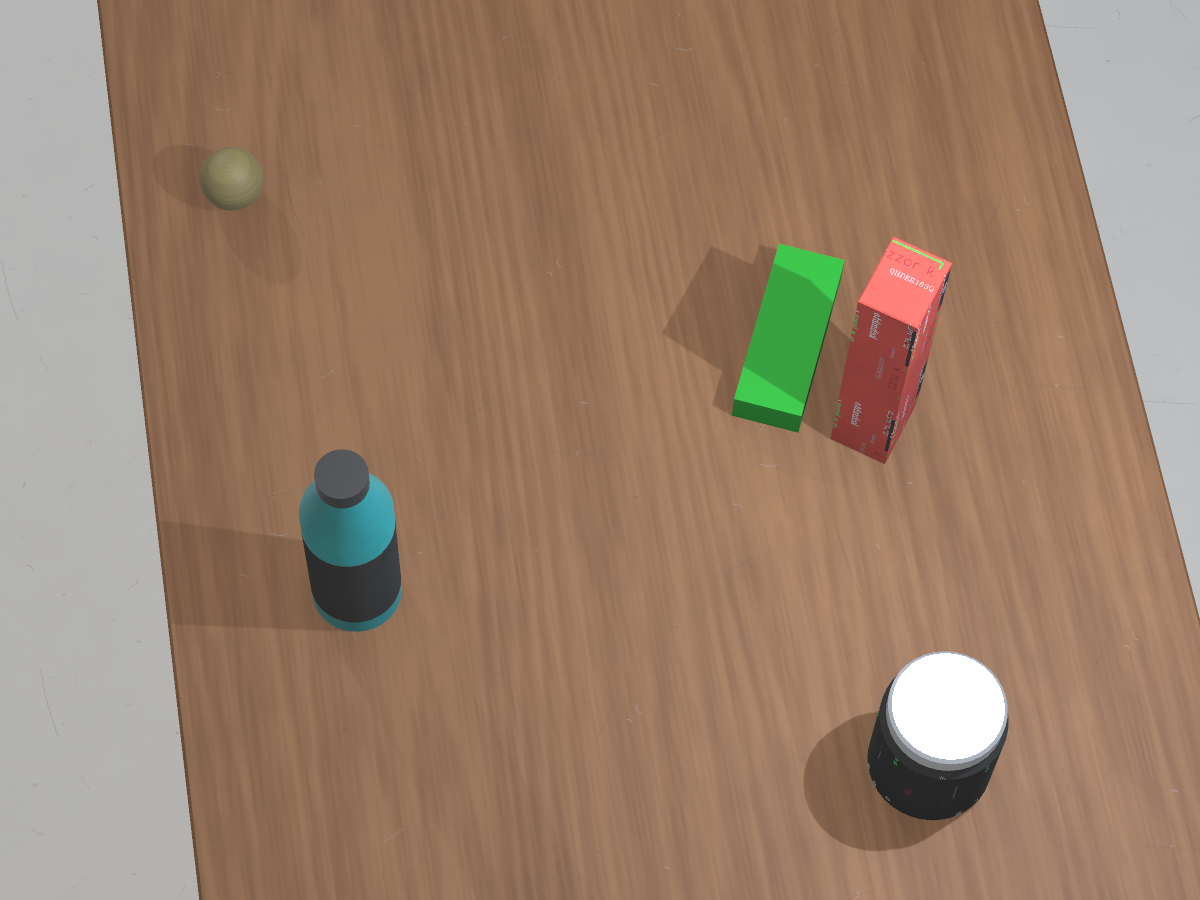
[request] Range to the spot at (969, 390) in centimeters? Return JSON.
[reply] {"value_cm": 195}
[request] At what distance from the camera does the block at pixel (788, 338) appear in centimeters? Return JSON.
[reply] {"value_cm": 193}
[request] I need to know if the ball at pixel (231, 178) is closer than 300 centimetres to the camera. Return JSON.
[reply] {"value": true}
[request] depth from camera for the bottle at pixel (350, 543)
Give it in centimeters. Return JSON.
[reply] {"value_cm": 176}
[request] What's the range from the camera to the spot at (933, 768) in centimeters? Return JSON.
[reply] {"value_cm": 175}
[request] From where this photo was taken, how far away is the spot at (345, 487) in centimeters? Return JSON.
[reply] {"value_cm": 173}
